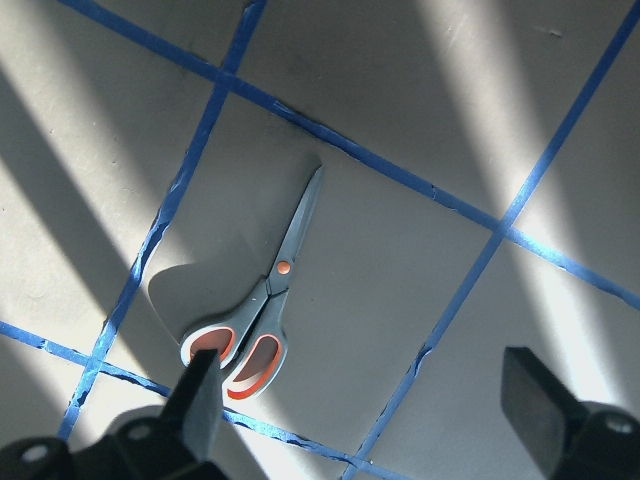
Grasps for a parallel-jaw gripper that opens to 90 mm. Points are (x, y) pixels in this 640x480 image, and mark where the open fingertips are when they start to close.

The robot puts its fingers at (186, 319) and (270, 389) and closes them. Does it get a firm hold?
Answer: Yes

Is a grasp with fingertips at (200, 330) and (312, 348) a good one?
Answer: No

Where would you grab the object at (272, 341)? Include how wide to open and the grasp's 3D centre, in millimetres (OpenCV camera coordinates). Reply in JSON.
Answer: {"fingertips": [[205, 307], [277, 386]], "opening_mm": 88, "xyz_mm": [-67, 86, 366]}

